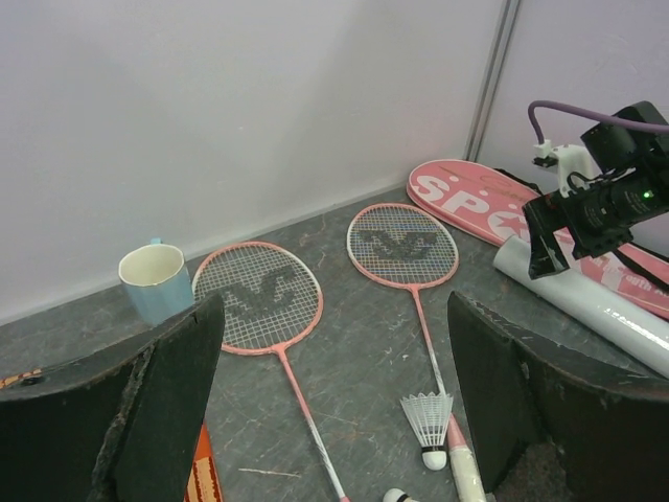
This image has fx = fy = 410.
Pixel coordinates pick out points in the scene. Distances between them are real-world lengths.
Q1. How far is pixel x=389, y=106 from pixel x=241, y=159?
A1. 12.4 inches

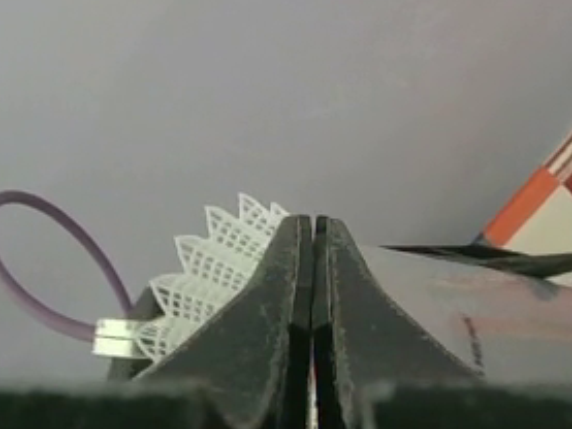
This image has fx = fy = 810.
Q2. How far is pixel x=186, y=145 from pixel x=27, y=405?
A2. 29.8 inches

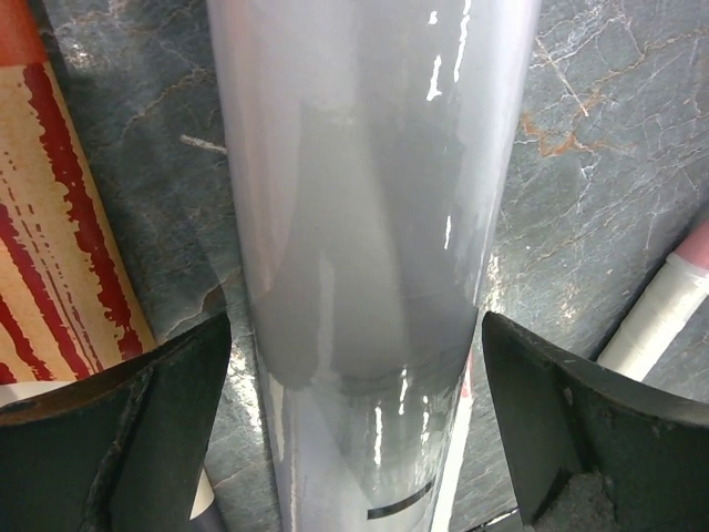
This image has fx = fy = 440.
Q3. How far is pixel x=38, y=174 from pixel x=558, y=186?
A3. 6.9 inches

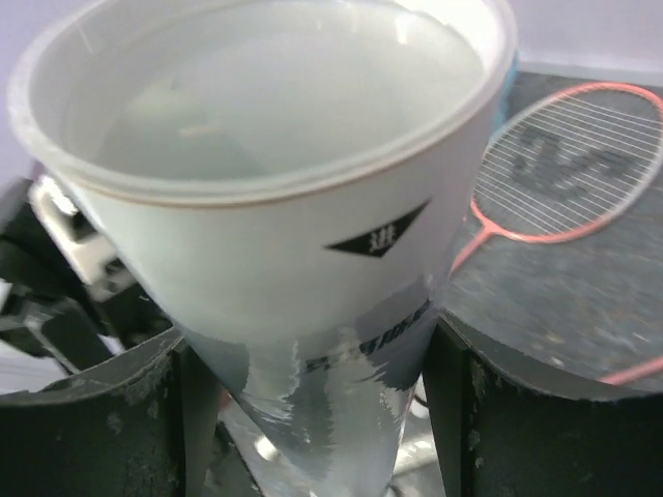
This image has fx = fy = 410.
Q4. How far is pixel x=38, y=70 from pixel x=230, y=414?
A4. 24.2 inches

